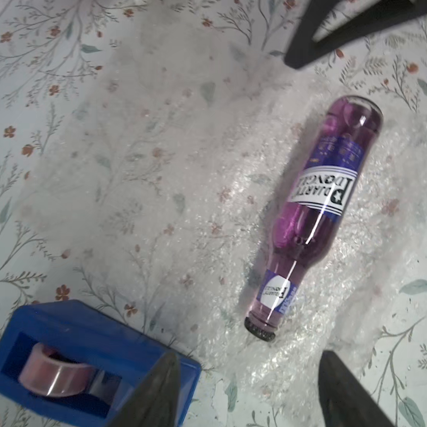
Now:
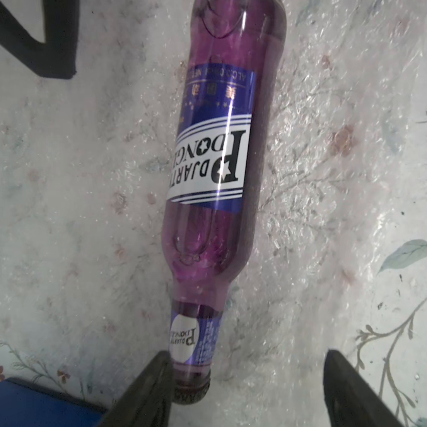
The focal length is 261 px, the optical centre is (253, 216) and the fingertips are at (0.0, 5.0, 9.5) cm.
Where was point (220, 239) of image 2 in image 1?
[322, 235]
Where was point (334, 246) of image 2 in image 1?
[372, 269]
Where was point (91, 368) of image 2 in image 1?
[159, 310]
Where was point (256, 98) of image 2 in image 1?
[360, 164]
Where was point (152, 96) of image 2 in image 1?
[271, 135]
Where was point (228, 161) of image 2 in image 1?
[341, 192]
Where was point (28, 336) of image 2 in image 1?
[108, 269]
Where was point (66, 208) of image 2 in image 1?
[179, 184]
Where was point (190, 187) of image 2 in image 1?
[316, 199]
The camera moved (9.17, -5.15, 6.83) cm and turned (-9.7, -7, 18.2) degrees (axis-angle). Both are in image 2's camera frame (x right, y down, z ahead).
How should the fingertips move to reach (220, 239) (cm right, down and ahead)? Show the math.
Same point in image 1: (322, 235)
Lens distortion: small
Without the rotation = (322, 235) rotated by (9.7, 7, -18.2) degrees = (353, 162)
Parallax in x = 353 - 220 = 133 px
Pixels from centre = 353 - 253 = 100 px
Depth = (focal length * move right - pixels from centre * move ahead) / parallax = (261 * 9.17 - 100 * 6.83) / 133 = (2393.37 - 683) / 133 = 1710.37 / 133 = 12.9 cm
Right of the camera = (x - centre x) * depth / focal length = (220 - 253) * 12.9 / 261 = -1.6 cm
Down from the camera = (y - centre y) * depth / focal length = (239 - 216) * 12.9 / 261 = 1.1 cm
Offset = (right, down, depth) - fingertips = (-1.6, 1.1, 12.9) - (0.0, 5.0, 9.5) = (-1.6, -3.9, 3.4) cm
Between the fingers? no
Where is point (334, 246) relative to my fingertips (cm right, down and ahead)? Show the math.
Same point in image 1: (372, 269)
Lens distortion: small
Without the rotation = (372, 269) rotated by (9.7, 7, -18.2) degrees = (416, 180)
Parallax in x = 416 - 334 = 82 px
Pixels from centre = 416 - 253 = 163 px
Depth = (focal length * move right - pixels from centre * move ahead) / parallax = (261 * 9.17 - 163 * 6.83) / 82 = (2393.37 - 1113.29) / 82 = 1280.08 / 82 = 15.6 cm
Right of the camera = (x - centre x) * depth / focal length = (334 - 253) * 15.6 / 261 = 4.8 cm
Down from the camera = (y - centre y) * depth / focal length = (246 - 216) * 15.6 / 261 = 1.8 cm
Offset = (right, down, depth) - fingertips = (4.8, 1.8, 15.6) - (0.0, 5.0, 9.5) = (4.8, -3.2, 6.1) cm
Between the fingers? no
